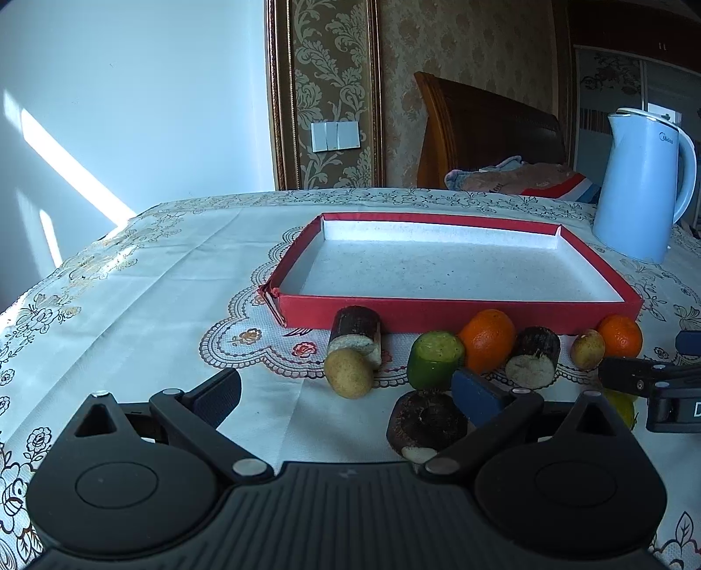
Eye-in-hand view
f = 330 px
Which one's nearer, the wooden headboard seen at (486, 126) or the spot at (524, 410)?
spot at (524, 410)
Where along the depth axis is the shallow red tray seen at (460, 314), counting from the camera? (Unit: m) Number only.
0.218
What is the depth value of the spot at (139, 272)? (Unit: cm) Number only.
35.3
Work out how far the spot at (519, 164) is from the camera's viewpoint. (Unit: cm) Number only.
145.0
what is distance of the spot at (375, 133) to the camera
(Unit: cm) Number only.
102.1
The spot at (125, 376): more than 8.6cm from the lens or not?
yes
